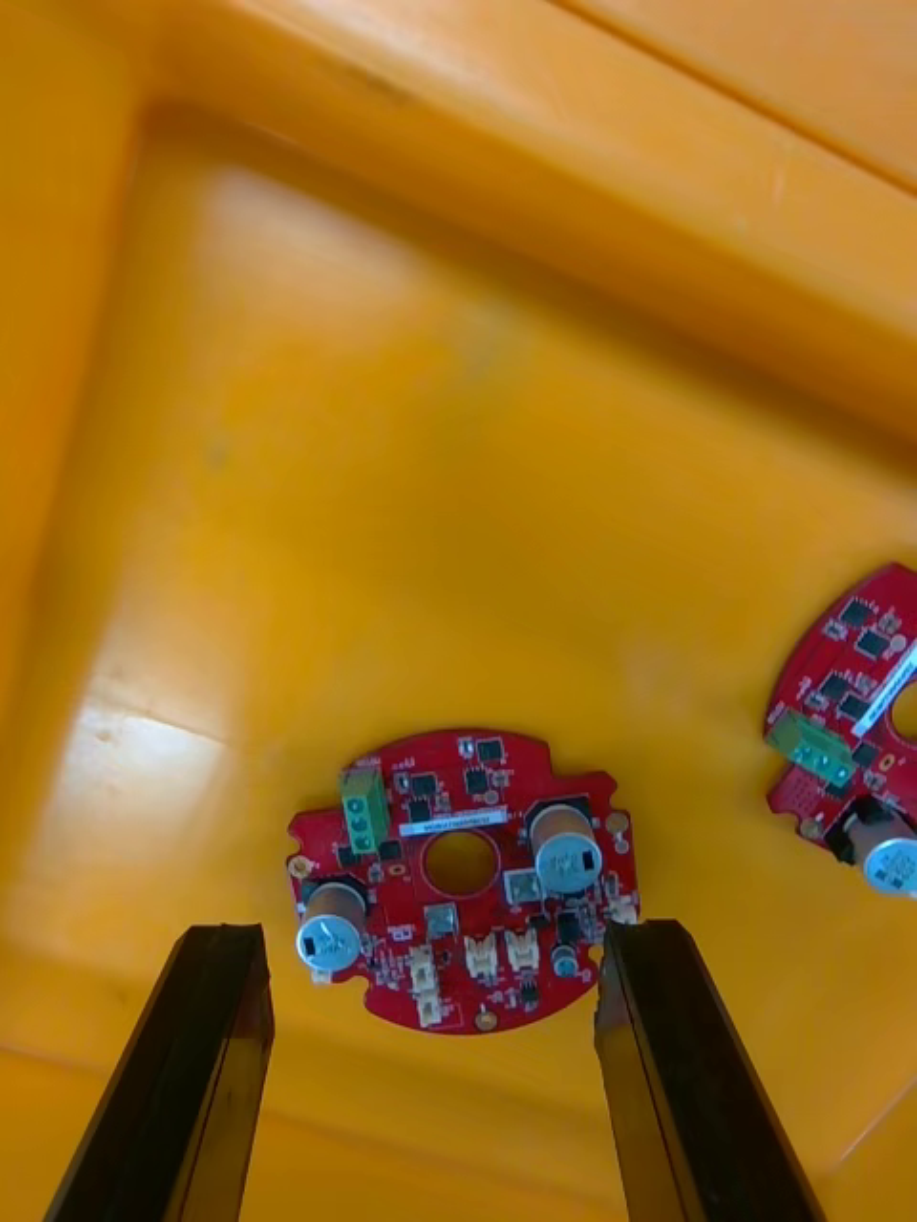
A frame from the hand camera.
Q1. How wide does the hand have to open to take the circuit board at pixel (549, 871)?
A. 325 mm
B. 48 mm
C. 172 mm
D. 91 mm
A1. D. 91 mm

